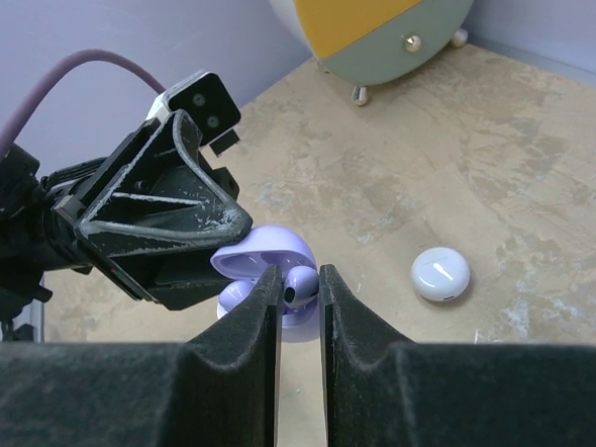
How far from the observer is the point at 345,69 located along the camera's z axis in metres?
0.49

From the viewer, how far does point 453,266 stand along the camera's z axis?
33.5 centimetres

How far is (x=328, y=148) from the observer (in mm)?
524

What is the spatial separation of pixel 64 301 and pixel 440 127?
563 millimetres

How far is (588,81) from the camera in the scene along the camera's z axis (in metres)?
0.42

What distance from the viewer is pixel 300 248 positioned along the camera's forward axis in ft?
0.50

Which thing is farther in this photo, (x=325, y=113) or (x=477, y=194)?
(x=325, y=113)

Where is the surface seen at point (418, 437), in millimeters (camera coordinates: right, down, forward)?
(10, 17, 31)

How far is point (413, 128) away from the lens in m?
0.48

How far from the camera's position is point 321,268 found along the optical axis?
138 mm

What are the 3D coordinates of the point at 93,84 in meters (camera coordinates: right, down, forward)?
(-0.309, -0.210, 0.601)

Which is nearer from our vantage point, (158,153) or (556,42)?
(158,153)

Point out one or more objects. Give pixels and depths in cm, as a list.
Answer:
- case [266,251]: 15.4 cm
- small lilac earbud [300,285]: 14.7 cm

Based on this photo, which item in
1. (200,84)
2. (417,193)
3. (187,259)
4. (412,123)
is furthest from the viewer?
(412,123)

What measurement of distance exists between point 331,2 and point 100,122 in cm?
41.6

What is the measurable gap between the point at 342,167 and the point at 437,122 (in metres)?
0.12

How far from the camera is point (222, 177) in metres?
0.26

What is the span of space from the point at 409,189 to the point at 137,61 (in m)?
0.46
